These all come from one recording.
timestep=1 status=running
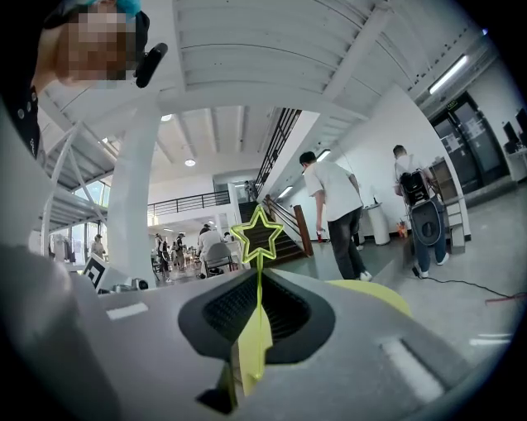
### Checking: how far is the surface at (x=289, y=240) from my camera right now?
~3.32 meters

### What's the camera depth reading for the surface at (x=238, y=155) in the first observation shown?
~7.48 meters

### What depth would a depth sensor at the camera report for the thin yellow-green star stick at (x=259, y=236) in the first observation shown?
~3.59 meters

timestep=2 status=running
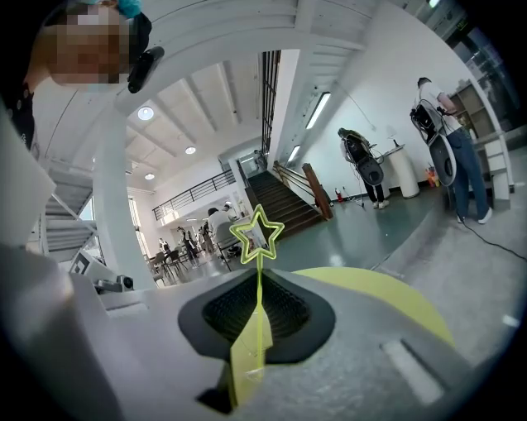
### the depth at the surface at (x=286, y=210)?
~3.10 meters

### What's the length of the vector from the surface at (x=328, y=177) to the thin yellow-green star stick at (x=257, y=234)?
~3.01 meters

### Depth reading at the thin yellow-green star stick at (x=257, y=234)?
~2.61 meters

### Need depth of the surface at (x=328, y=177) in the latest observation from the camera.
~3.77 meters

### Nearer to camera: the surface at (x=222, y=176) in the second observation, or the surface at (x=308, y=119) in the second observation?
the surface at (x=308, y=119) in the second observation

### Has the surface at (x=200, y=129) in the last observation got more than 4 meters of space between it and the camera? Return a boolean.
true

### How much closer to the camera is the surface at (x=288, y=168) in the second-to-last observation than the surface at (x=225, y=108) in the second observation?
1.85 meters

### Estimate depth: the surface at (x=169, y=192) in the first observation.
~6.21 meters

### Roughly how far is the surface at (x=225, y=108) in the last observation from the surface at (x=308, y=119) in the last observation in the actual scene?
~4.67 meters

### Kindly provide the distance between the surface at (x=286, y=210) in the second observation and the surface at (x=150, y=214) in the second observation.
~7.89 meters

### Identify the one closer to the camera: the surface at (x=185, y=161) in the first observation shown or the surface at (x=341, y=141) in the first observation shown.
the surface at (x=341, y=141) in the first observation shown

